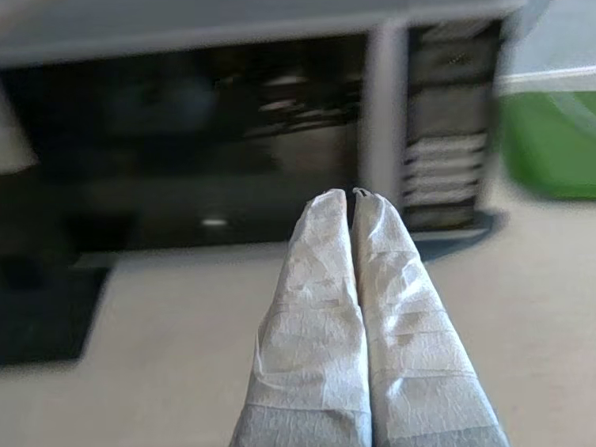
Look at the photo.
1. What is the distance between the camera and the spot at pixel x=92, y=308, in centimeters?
Close to 53.6 centimeters.
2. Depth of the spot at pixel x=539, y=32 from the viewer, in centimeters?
85.2 centimeters or so.
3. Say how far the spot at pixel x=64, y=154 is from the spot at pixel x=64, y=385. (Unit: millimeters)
Just about 227 millimeters.
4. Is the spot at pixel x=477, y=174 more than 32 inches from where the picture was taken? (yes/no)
no
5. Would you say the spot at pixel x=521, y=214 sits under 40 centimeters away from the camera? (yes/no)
no
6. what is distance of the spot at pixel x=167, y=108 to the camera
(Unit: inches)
It's roughly 19.4 inches from the lens.
